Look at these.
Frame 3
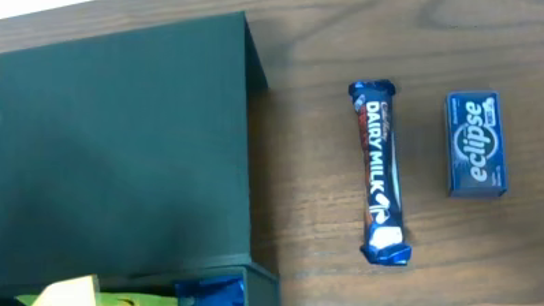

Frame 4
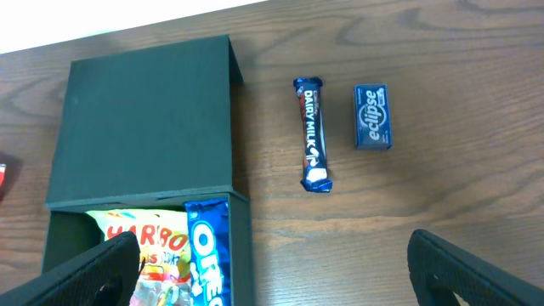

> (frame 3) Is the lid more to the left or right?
left
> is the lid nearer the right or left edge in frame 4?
left
